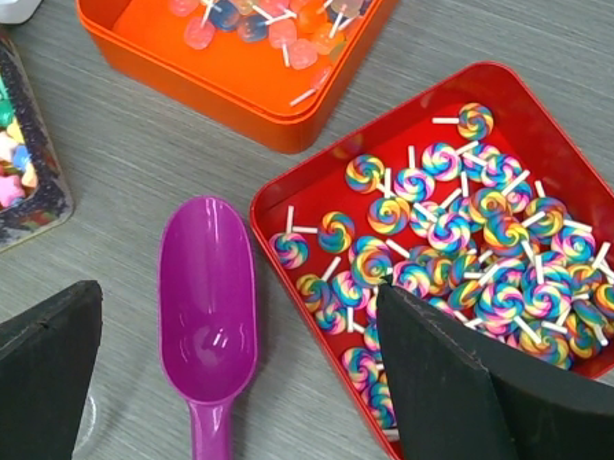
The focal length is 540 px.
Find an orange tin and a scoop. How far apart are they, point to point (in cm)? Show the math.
Orange tin: at (212, 85), depth ≈ 33.8 cm
Scoop: at (206, 260), depth ≈ 33.1 cm
Offset across the image ≈ 10.9 cm
Depth offset = 33.8 − 33.1 = 0.7 cm
Distance = √(offset across the image² + depth offset²) = √(10.9² + 0.7²) = 10.9 cm
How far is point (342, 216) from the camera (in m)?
0.359
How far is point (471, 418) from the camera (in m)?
0.088
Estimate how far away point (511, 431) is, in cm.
7.5
